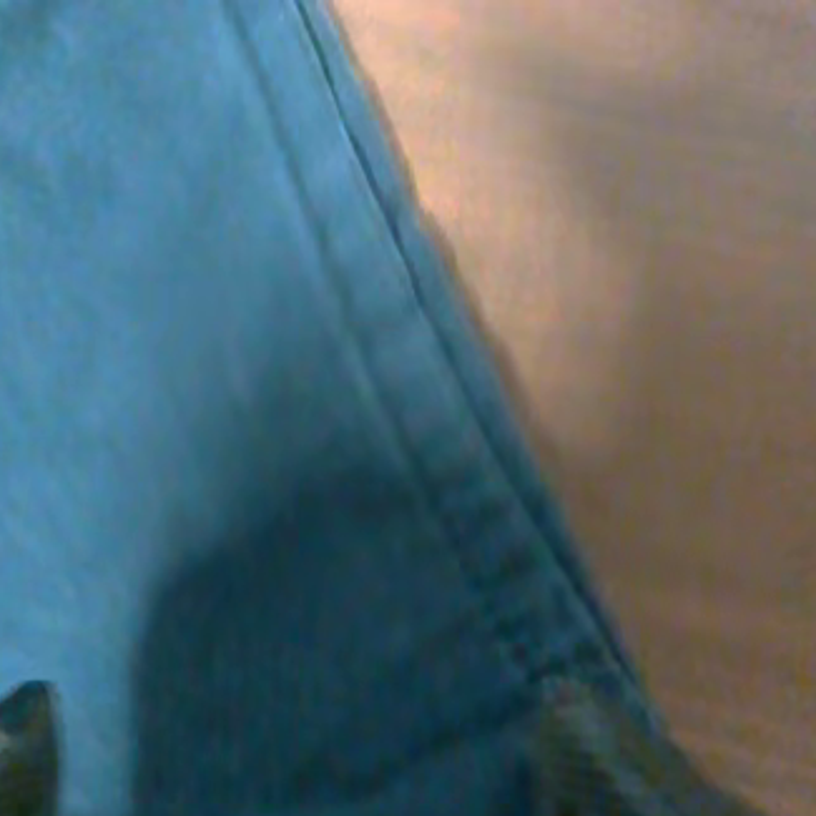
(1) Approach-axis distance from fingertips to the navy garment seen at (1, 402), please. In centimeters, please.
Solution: 5.5
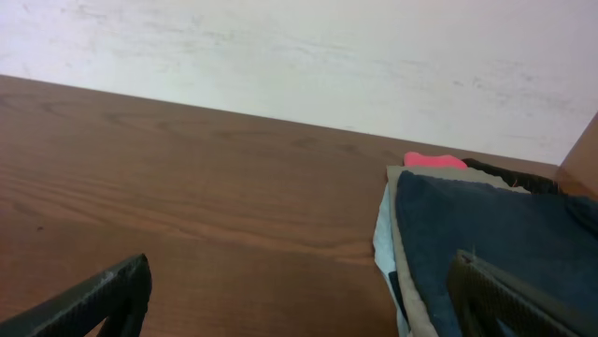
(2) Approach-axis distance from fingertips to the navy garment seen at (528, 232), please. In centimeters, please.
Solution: 22.2
